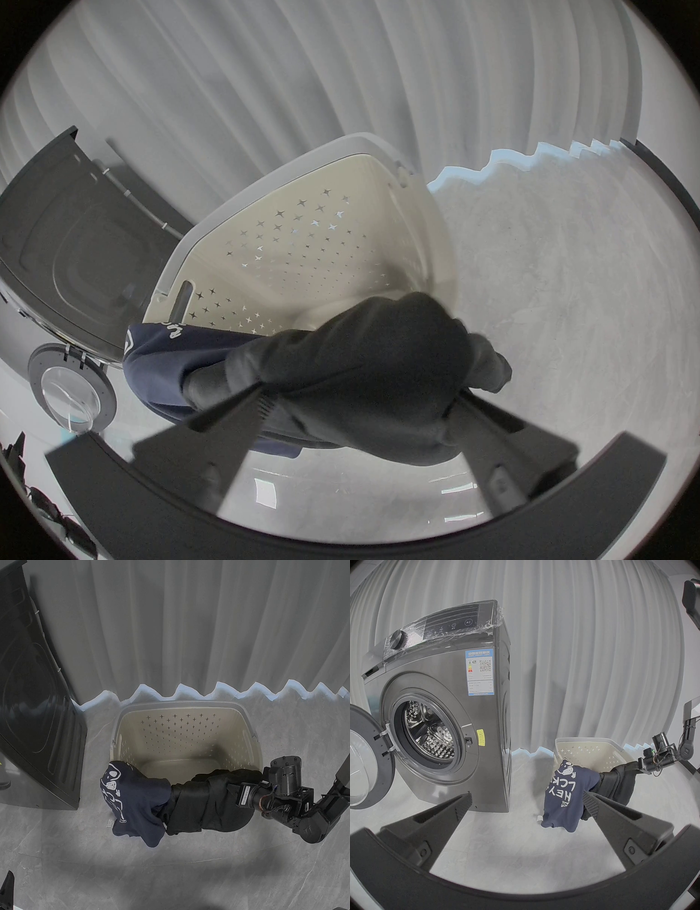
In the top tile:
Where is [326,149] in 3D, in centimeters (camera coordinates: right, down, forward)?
(-2.9, -16.1, 21.3)

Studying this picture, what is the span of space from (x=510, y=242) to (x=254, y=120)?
0.730 meters

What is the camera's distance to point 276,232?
305 mm

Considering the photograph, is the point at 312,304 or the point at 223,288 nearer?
the point at 223,288

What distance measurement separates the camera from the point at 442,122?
444 mm

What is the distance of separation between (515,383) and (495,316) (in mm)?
139

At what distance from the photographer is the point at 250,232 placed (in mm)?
299

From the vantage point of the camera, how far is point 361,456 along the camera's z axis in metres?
0.299

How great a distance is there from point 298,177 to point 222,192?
562 mm

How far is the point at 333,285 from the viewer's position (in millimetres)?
436

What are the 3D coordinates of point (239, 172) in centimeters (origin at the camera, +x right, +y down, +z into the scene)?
(-35.7, -34.7, 52.7)

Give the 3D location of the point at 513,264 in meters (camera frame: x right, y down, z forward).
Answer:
(0.384, -0.036, 0.377)

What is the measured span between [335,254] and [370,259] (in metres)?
0.069

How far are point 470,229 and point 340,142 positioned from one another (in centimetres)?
44.3

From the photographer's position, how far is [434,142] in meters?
0.491

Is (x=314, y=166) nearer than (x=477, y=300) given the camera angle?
Yes

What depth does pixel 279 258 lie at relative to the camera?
0.355m

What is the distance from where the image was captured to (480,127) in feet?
1.430

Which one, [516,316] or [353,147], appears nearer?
[353,147]

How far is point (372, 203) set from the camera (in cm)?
26.4

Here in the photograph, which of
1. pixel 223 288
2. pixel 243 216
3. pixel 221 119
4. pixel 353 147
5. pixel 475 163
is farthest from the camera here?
pixel 475 163

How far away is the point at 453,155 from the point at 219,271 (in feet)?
2.451

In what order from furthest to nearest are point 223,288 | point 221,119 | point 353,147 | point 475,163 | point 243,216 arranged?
point 475,163 > point 221,119 > point 223,288 > point 243,216 > point 353,147
